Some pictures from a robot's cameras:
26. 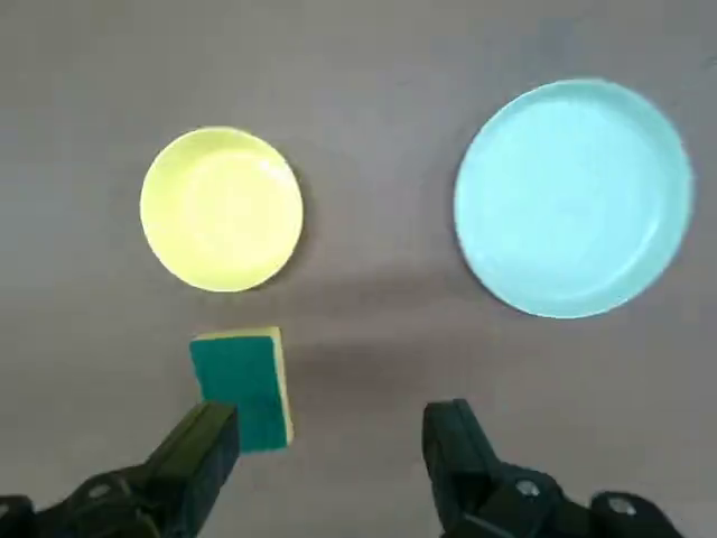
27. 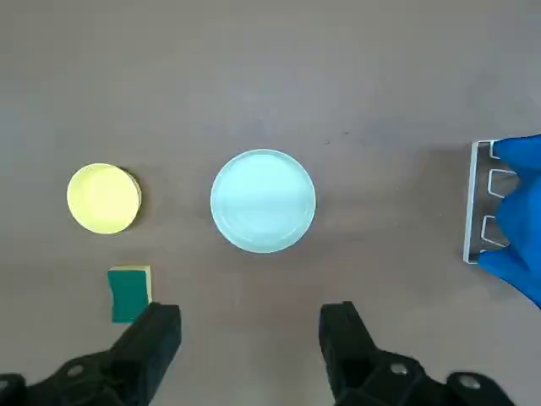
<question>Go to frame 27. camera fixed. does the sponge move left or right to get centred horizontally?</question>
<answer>right</answer>
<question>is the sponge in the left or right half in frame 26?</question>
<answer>left</answer>
